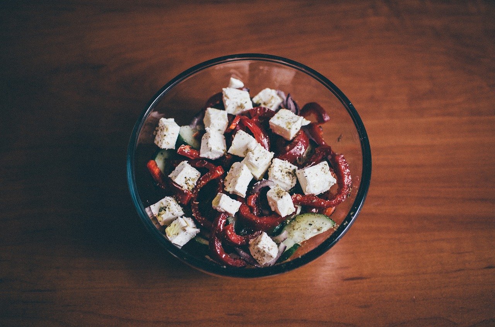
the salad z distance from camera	29 cm.
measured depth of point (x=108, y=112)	38 cm.
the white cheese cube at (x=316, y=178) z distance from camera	29 cm.
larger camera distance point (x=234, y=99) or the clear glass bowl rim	Point (x=234, y=99).
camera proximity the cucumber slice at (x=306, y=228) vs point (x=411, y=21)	The cucumber slice at (x=306, y=228).
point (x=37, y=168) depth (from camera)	37 cm.
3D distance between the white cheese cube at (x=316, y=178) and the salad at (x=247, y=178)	5 cm.
